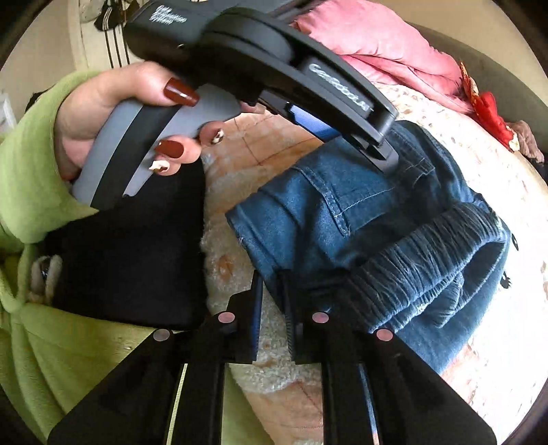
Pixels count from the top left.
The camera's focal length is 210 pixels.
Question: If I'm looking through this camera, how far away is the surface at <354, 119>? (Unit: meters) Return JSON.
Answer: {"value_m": 0.065}

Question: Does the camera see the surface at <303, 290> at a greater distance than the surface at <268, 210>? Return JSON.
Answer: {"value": false}

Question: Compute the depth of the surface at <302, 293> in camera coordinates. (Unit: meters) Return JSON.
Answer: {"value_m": 0.095}

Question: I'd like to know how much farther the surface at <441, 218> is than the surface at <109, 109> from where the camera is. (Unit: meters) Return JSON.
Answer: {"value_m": 0.026}

